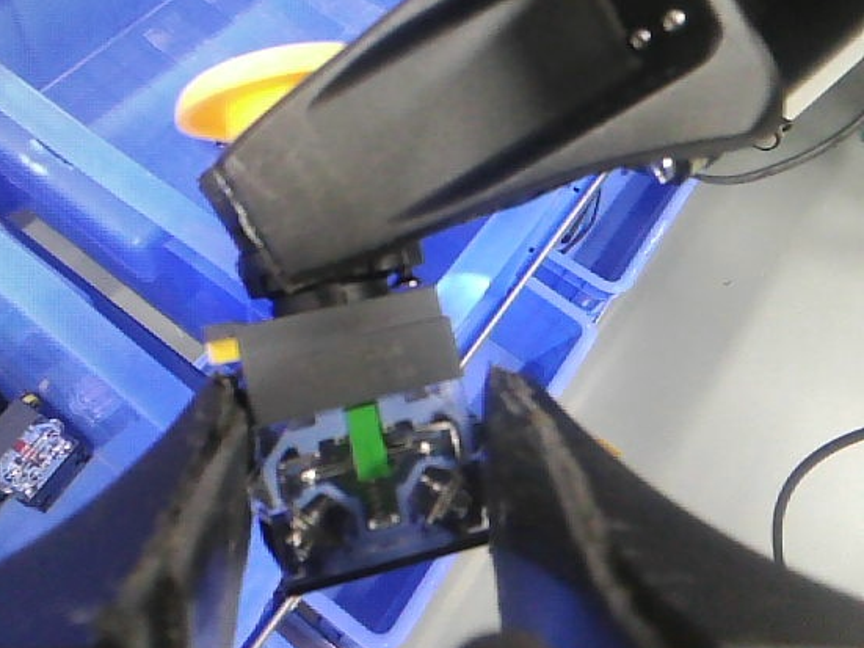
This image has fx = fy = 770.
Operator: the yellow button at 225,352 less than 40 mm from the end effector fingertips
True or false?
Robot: true
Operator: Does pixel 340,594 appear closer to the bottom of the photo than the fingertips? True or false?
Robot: true
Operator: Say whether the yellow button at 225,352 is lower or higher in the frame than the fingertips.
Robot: higher
